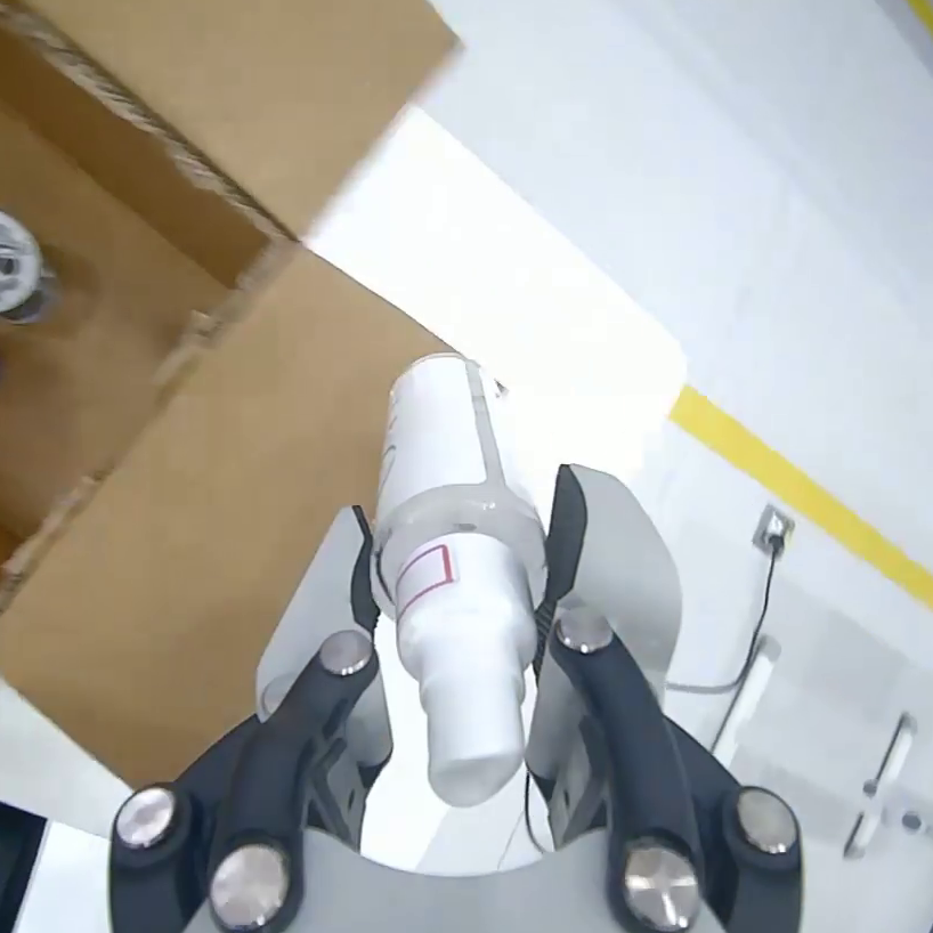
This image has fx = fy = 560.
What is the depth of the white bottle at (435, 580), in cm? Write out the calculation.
True span ~ 3.5 cm
Edge pixels: (373, 580), (544, 580)
Apparent span = 544 - 373 = 171 px
Distance from the camera = focal length * true span / apparent span = 560 * 3.5 / 171 = 11.5 cm
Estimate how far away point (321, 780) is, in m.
0.079
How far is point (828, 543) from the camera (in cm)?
144.7
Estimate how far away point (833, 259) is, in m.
1.436
